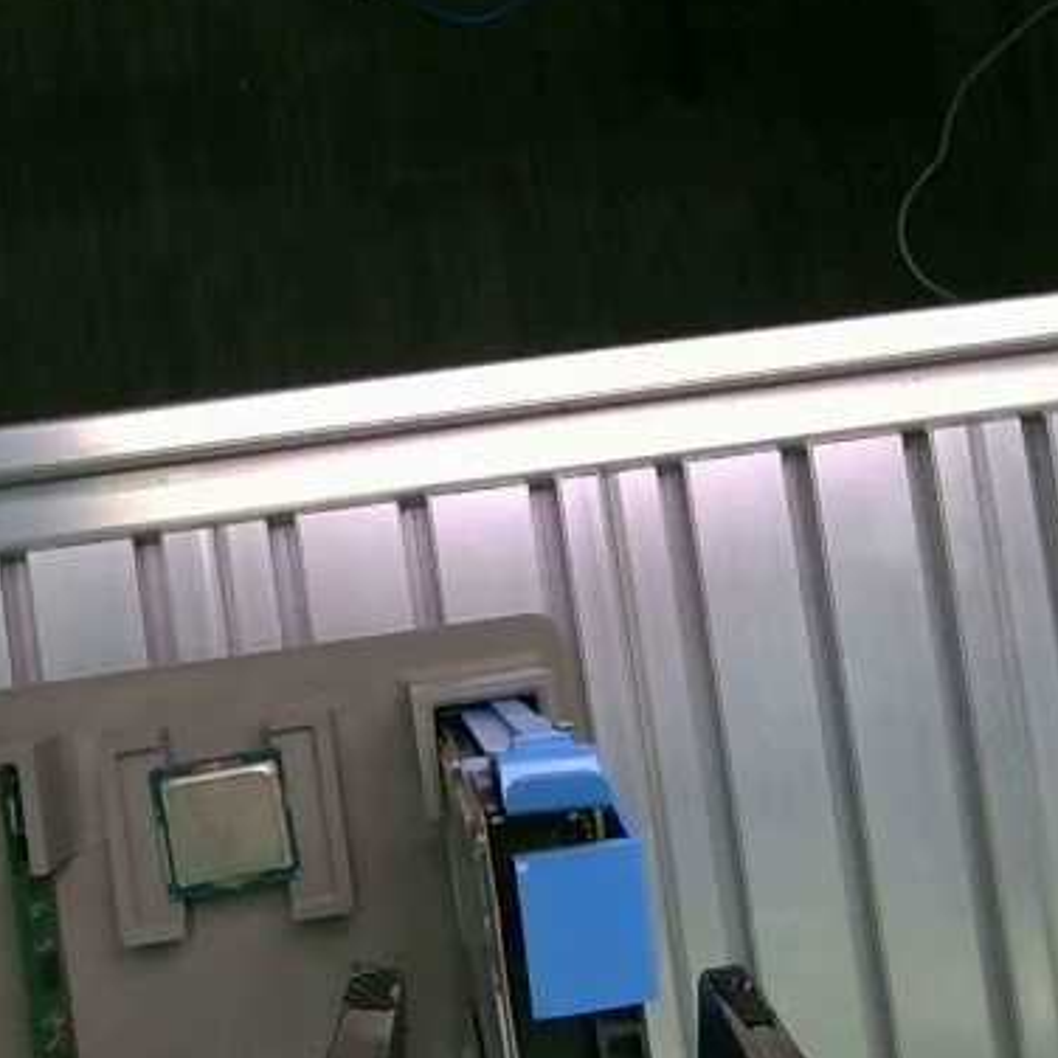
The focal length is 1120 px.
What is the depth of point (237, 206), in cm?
112.3
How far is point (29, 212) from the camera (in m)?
1.107
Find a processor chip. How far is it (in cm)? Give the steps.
Location: (223, 811)
Edge pixels: (214, 760), (235, 888)
Size in the image = √((235 - 214)² + (888 - 760)²) = 130 px
Actual size ≈ 3.6 cm
Depth = focal length × actual size / size in the image = 1120 × 3.6 / 130 = 31.0 cm
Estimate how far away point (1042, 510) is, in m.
0.351
